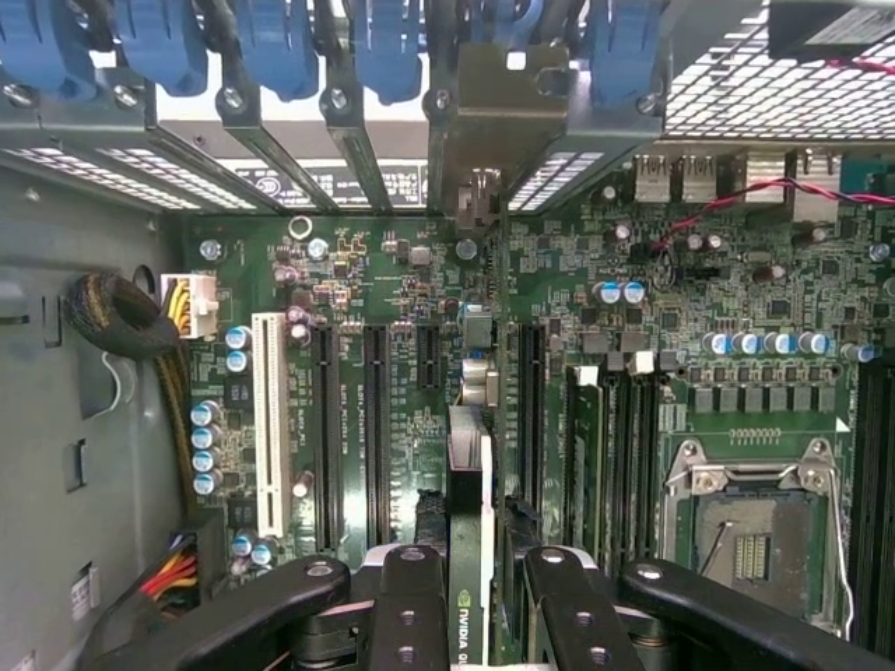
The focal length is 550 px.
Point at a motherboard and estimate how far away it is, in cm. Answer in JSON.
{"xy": [660, 390], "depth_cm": 22.5}
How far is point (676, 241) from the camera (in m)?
0.22
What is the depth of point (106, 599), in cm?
17.4
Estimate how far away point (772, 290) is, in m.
0.22
